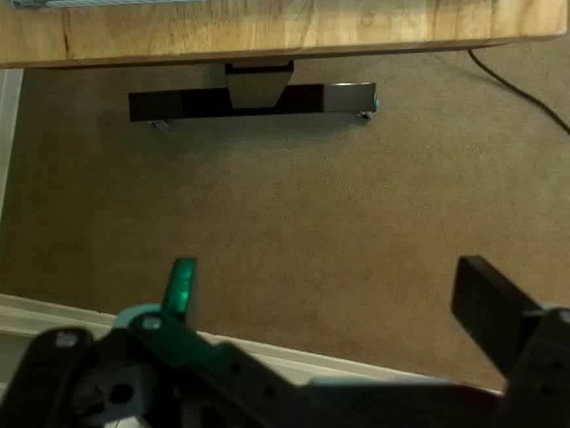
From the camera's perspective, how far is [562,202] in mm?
1410

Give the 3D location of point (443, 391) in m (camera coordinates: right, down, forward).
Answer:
(0.031, 0.035, 0.097)

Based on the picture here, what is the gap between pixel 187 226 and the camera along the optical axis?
1.318 metres

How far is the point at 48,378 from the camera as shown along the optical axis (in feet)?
0.296

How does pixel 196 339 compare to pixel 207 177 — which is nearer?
pixel 196 339

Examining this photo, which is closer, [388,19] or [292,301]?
[388,19]

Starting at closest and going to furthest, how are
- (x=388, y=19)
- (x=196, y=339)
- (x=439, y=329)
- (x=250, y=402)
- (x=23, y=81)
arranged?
(x=250, y=402)
(x=196, y=339)
(x=388, y=19)
(x=23, y=81)
(x=439, y=329)

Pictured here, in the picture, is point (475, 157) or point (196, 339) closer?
point (196, 339)

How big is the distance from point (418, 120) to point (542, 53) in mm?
376

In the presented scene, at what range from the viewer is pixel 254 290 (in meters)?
1.357

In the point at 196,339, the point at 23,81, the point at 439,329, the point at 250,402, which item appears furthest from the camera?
the point at 439,329

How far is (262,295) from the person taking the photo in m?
1.361

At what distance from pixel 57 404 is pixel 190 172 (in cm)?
124.9

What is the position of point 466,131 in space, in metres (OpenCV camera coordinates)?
(0.492, -0.225, 1.368)

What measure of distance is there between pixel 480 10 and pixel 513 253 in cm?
111.3

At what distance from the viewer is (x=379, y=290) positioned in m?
1.392

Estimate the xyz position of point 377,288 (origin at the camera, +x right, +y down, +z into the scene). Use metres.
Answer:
(0.259, 0.211, 1.391)

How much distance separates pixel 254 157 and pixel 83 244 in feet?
1.767

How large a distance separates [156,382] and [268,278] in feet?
4.114

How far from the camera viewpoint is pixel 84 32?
42.4 cm

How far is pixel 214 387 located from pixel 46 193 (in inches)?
53.45

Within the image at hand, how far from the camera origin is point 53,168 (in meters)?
1.269

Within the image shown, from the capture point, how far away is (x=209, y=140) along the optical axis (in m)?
1.303
